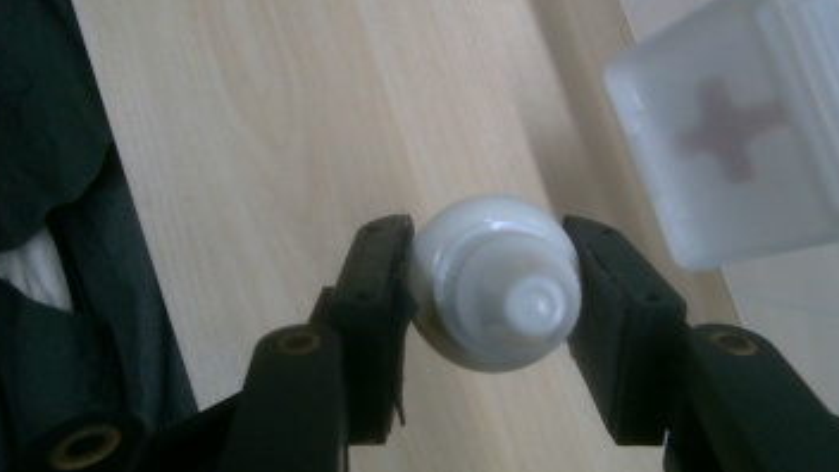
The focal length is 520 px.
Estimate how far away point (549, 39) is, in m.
0.21
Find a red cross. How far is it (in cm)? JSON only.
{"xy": [728, 125], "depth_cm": 14.3}
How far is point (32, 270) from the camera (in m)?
0.26
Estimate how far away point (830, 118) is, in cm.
11.7
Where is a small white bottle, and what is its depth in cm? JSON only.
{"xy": [494, 275], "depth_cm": 8.1}
